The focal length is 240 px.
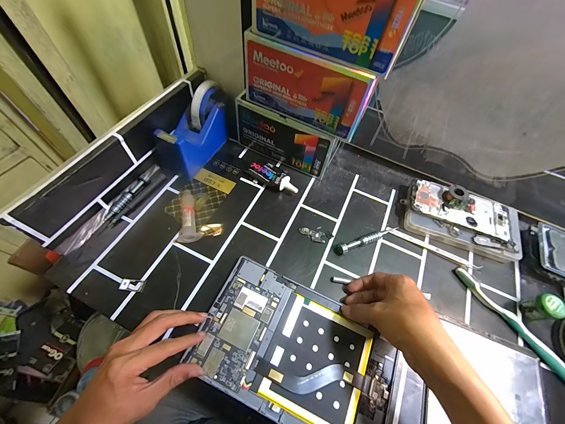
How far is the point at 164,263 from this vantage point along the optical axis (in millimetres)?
344

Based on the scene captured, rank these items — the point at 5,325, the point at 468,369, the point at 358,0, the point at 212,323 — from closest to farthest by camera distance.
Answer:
the point at 468,369
the point at 358,0
the point at 212,323
the point at 5,325

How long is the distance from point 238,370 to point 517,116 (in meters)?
0.484

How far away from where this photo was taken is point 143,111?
361mm

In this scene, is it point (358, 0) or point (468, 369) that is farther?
point (358, 0)

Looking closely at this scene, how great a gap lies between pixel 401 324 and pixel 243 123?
36.8 centimetres

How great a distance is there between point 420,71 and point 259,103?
23.6cm

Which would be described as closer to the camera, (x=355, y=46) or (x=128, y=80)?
(x=355, y=46)

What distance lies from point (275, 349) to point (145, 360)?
14.1 cm

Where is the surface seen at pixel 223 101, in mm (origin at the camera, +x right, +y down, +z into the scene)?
(-104, -196, 431)

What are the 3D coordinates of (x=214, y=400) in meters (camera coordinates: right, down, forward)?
(-0.130, 0.356, 0.463)

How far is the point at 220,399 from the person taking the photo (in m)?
0.460

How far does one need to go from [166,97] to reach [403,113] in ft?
1.241

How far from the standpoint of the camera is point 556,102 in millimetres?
297

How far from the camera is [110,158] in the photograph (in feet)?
1.117

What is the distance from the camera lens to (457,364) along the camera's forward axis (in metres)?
0.197

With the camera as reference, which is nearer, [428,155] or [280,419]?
[280,419]

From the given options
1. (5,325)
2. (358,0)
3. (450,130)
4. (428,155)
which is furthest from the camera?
(5,325)

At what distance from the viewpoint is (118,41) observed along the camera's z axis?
0.676m

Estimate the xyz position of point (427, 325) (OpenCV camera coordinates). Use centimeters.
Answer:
(13.2, 10.3, 22.3)

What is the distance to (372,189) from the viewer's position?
44.4 cm

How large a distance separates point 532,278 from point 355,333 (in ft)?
0.990

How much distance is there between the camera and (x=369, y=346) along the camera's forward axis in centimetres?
30.8
